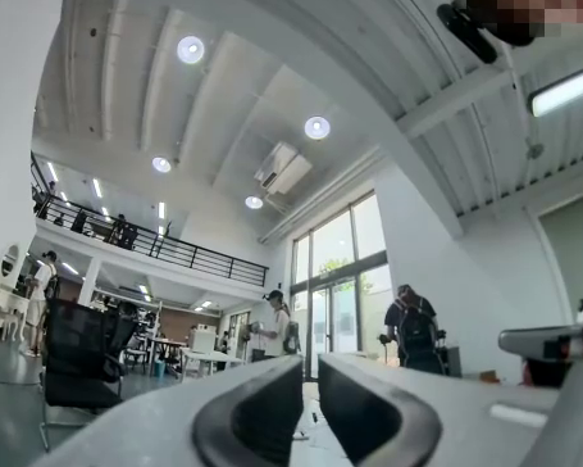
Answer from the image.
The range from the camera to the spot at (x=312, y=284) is 191in.
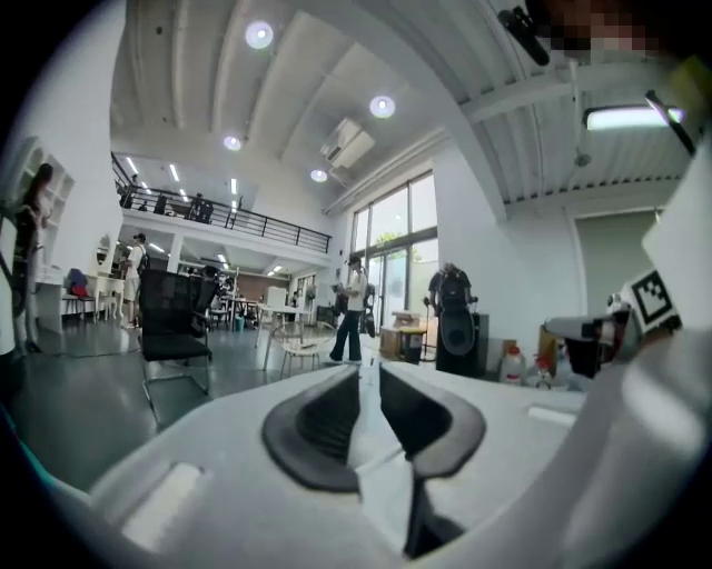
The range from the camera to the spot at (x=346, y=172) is 203in.
